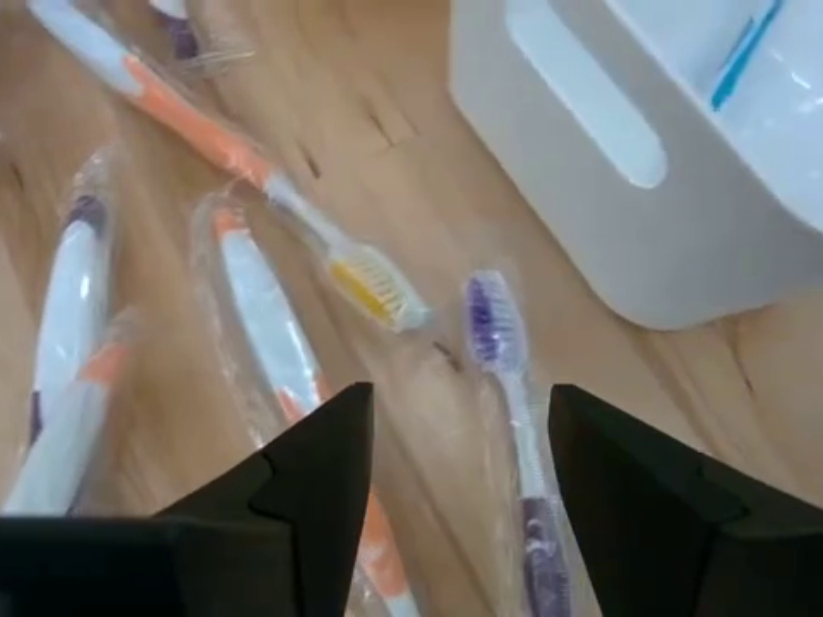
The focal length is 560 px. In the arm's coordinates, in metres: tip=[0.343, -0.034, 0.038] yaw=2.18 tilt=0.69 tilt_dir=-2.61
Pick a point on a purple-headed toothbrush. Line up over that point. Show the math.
Purple-headed toothbrush: at (510, 386)
Going straight down, the gripper lands at: (436, 435)
Error right in the image ≈ 0.022 m
Error up in the image ≈ 0.014 m
Image right, in the arm's axes = (cos(yaw), sin(yaw)) = (cos(2.18), sin(2.18)) = (-0.572, 0.820)
Image up, in the arm's axes = (-sin(yaw), cos(yaw)) = (-0.820, -0.572)
Move = error right * image right + error up * image up = 0.022 * (-0.572, 0.820) + 0.014 * (-0.820, -0.572) = (-0.024, 0.010) m
Target = tip + move = (0.343, -0.034) + (-0.024, 0.010) = (0.319, -0.024) m
Length of the move = sqrt((-0.024)^2 + 0.010^2) = 0.026 m
Already lined up (within 0.02 m)? 0.026 >= 0.02, so no
